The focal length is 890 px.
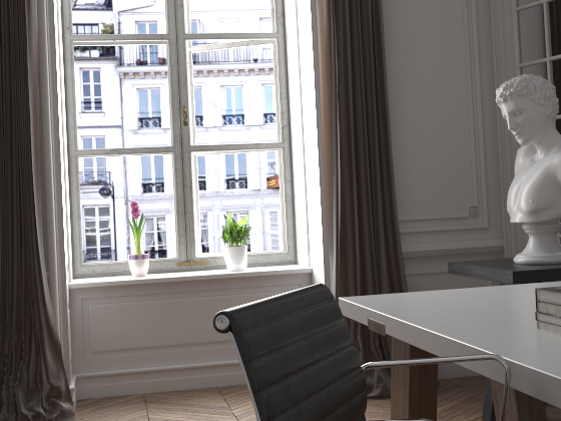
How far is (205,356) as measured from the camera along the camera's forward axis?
5.45m

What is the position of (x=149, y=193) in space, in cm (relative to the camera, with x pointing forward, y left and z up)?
(856, 126, 16)

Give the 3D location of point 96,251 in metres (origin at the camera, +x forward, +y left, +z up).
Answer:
(8.42, 1.74, -0.38)

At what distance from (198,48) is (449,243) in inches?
88.3

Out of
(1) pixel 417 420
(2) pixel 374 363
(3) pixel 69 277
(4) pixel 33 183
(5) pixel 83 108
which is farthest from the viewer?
(5) pixel 83 108

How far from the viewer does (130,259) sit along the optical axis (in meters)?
5.48

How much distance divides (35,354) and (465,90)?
2.94 meters

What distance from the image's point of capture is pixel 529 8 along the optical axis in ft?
16.7

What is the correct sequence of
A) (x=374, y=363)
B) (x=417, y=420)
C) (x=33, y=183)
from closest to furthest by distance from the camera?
(x=417, y=420) → (x=374, y=363) → (x=33, y=183)

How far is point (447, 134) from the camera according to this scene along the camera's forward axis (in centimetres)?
540

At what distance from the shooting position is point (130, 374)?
5.35 metres

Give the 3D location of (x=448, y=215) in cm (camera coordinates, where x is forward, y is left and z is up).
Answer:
(539, -102, -3)

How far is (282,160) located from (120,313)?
152 centimetres

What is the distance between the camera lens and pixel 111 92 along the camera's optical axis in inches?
333

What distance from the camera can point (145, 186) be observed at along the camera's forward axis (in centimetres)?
855

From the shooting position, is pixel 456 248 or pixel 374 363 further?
pixel 456 248

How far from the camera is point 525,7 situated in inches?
201

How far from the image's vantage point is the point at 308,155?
5499 millimetres

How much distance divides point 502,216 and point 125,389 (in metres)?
2.49

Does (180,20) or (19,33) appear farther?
(180,20)

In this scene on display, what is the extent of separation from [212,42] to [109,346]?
4153 mm

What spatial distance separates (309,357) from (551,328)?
779 mm

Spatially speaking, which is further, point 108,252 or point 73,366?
point 108,252
